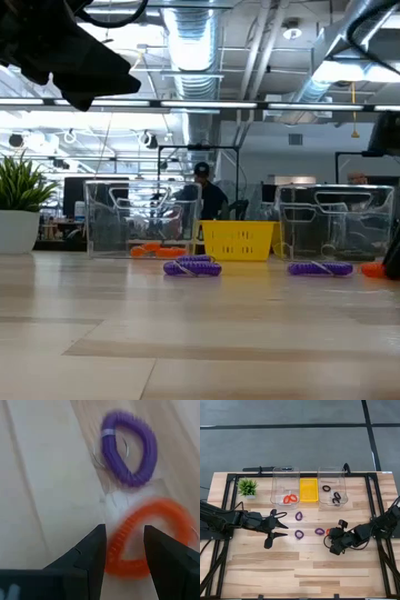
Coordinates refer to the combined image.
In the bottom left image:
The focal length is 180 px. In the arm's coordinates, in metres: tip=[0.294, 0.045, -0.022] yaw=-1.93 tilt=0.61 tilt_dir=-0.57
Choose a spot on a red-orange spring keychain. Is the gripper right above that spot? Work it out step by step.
Red-orange spring keychain: at (120, 540)
Spot straight below the gripper: (125, 531)
Error right in the image ≈ -0.005 m
Error up in the image ≈ -0.005 m
Image right, in the arm's axes = (cos(yaw), sin(yaw)) = (cos(-1.93), sin(-1.93)) = (-0.352, -0.936)
Image up, in the arm's axes = (-sin(yaw), cos(yaw)) = (0.936, -0.352)
Move = error right · image right + error up · image up = -0.005 · (-0.352, -0.936) + (-0.005) · (0.936, -0.352) = (-0.003, 0.006) m
New position = tip + move = (0.294, 0.045) + (-0.003, 0.006) = (0.291, 0.051) m
Length of the move = √((-0.003)² + 0.006²) = 0.007 m
Lined up (within 0.02 m)? 0.007 < 0.02, so yes
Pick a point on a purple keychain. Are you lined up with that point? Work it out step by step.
Purple keychain: at (130, 448)
Spot straight below the gripper: (125, 531)
Error right in the image ≈ 0.005 m
Error up in the image ≈ 0.057 m
Image right, in the arm's axes = (cos(yaw), sin(yaw)) = (cos(-1.93), sin(-1.93)) = (-0.352, -0.936)
Image up, in the arm's axes = (-sin(yaw), cos(yaw)) = (0.936, -0.352)
Move = error right · image right + error up · image up = 0.005 · (-0.352, -0.936) + 0.057 · (0.936, -0.352) = (0.052, -0.025) m
New position = tip + move = (0.294, 0.045) + (0.052, -0.025) = (0.346, 0.020) m
Length of the move = √(0.052² + (-0.025)²) = 0.058 m
Lined up (within 0.02 m)? 0.058 ≥ 0.02, so no
